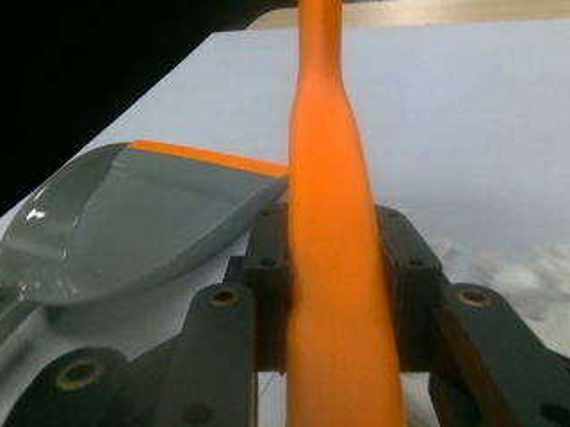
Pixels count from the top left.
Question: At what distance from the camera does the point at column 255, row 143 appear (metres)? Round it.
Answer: 0.29 metres.

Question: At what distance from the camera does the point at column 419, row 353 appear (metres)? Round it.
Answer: 0.08 metres.

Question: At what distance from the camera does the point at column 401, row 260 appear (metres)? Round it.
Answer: 0.08 metres.

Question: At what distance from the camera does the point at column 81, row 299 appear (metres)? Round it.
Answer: 0.20 metres.

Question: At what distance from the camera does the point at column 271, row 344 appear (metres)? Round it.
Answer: 0.08 metres.

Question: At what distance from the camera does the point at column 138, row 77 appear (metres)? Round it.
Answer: 0.62 metres.

